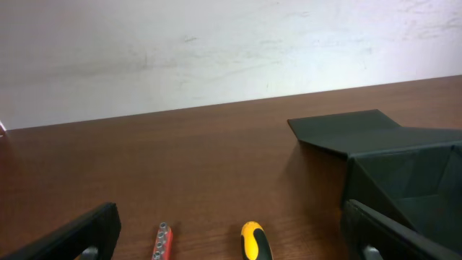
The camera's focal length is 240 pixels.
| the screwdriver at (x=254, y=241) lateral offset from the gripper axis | Right by 2.4 cm. |
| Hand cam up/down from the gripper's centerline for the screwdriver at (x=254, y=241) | Down. |
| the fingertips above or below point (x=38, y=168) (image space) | Below. |
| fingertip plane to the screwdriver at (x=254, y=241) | 9.5 cm. |
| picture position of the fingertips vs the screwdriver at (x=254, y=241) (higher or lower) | Higher. |
